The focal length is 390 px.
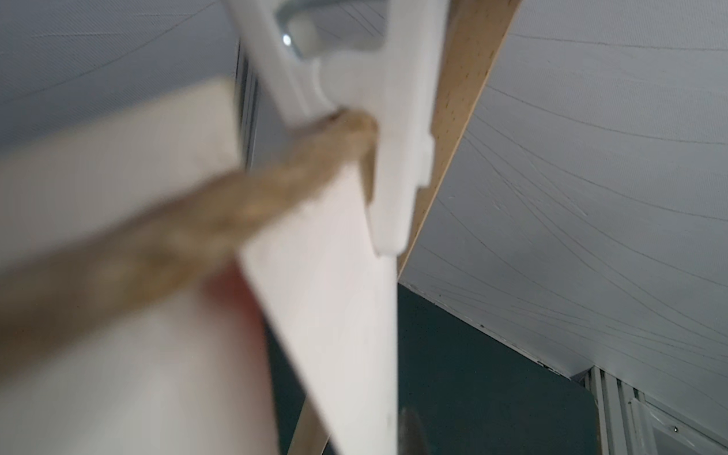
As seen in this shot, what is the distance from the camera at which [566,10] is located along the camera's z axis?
435 millimetres

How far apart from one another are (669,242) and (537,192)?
183 mm

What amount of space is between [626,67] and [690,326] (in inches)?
14.46

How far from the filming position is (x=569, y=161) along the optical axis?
50.7 centimetres

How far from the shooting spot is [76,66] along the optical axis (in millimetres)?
426

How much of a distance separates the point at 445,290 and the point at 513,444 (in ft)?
0.851

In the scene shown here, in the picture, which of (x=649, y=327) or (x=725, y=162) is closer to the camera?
(x=725, y=162)

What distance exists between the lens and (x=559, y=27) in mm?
446

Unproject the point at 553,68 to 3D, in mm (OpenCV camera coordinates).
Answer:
(240, -189, 467)

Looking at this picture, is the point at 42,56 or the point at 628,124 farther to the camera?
the point at 628,124

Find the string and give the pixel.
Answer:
(206, 220)

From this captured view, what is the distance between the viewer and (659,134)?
44.6 centimetres

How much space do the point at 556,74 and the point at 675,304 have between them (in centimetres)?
35.8

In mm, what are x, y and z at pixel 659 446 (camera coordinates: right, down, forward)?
(462, 320, 572)

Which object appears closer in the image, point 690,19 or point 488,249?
point 690,19

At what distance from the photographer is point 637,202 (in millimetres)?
489

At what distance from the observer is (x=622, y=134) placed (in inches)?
18.26

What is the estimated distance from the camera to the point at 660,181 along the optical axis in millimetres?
467
